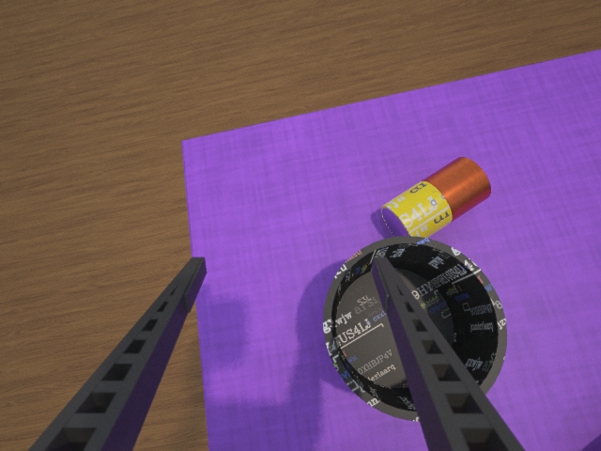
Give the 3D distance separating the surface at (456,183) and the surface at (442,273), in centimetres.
6
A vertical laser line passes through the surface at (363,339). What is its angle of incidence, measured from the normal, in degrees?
0
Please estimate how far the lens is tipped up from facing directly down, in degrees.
18
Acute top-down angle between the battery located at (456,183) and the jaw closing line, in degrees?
32
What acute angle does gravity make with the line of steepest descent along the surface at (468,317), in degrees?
2
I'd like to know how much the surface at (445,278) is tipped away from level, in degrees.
88
